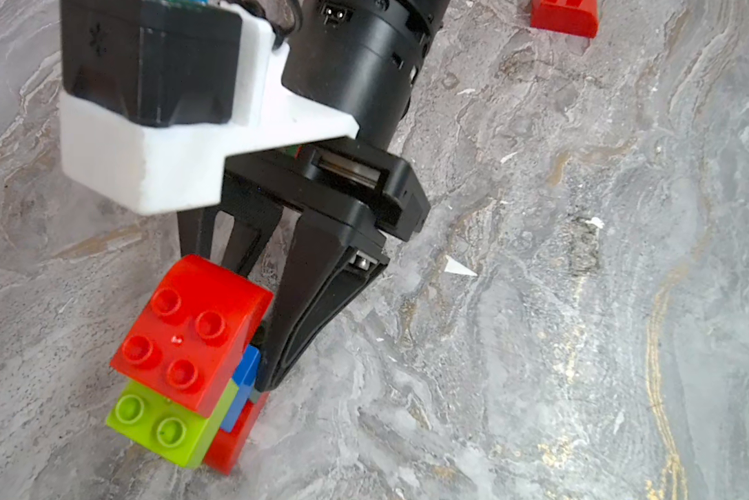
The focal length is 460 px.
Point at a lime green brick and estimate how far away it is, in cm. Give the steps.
Location: (156, 421)
Edge pixels: (127, 383), (217, 429)
Apparent size = √((217 − 127)² + (429 − 383)²) = 101 px
True size ≈ 3.2 cm
Depth = focal length × true size ÷ apparent size = 460 × 3.2 ÷ 101 = 14.6 cm
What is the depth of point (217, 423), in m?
0.159
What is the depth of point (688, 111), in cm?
31.7
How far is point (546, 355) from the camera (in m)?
0.250
